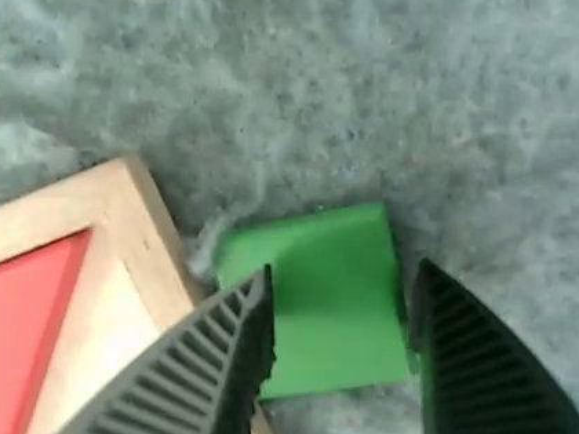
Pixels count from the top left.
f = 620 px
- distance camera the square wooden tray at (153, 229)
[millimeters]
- The square wooden tray at (153, 229) sits about 118 mm away.
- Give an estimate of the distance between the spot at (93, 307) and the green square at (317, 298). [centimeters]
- Close to 4.6 cm.
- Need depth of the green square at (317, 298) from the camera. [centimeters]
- I'd estimate 12.1 cm.
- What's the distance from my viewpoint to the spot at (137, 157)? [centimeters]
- 12.2 cm or so.
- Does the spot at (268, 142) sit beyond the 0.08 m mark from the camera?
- yes
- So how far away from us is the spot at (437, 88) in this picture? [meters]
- 0.116 m.
